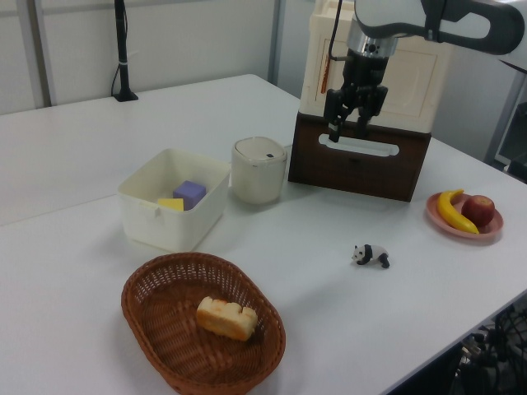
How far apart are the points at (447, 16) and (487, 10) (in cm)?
5.0
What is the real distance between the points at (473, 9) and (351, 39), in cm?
27.8
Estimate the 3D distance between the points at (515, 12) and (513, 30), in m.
0.021
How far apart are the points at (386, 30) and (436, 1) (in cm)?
8.4
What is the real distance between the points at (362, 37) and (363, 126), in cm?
19.3
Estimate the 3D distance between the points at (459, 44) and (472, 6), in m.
0.047
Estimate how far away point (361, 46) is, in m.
0.867
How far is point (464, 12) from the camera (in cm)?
63.8
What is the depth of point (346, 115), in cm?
94.4
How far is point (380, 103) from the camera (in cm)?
98.3
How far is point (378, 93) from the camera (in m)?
0.977
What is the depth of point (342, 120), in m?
0.945
